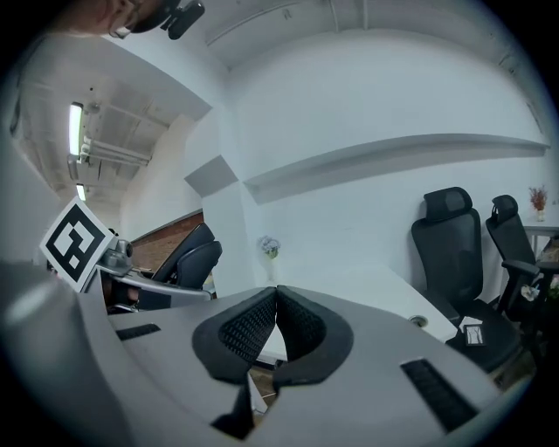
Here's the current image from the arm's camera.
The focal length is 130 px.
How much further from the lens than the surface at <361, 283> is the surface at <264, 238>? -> Depth difference is 0.200m.
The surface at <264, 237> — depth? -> 0.793m or so.
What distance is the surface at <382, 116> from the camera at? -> It's roughly 0.485m from the lens.
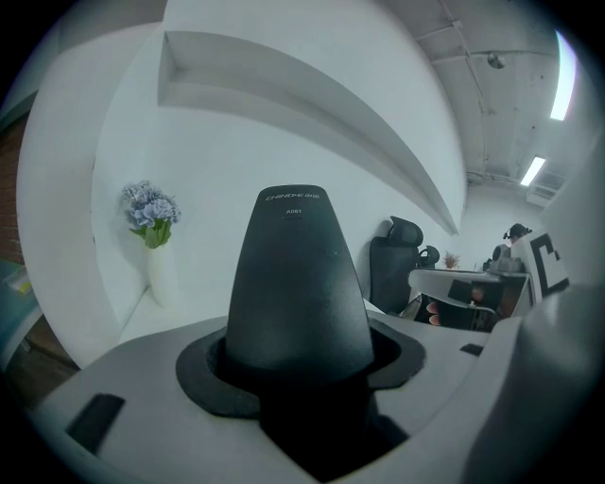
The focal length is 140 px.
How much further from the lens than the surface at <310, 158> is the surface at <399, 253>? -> Depth difference is 0.312m.
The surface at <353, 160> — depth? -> 0.534m or so.
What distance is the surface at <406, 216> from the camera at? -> It's roughly 0.878m from the lens.
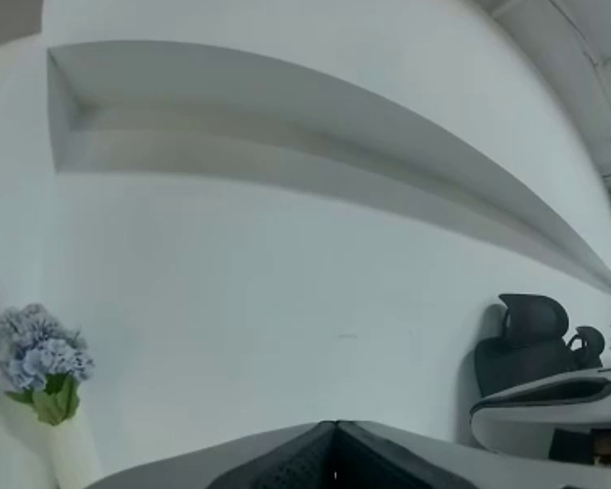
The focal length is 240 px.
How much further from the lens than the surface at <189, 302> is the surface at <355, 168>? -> Depth difference is 0.164m.
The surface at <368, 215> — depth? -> 0.512m or so.
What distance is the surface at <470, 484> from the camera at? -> It's roughly 0.035m from the lens.
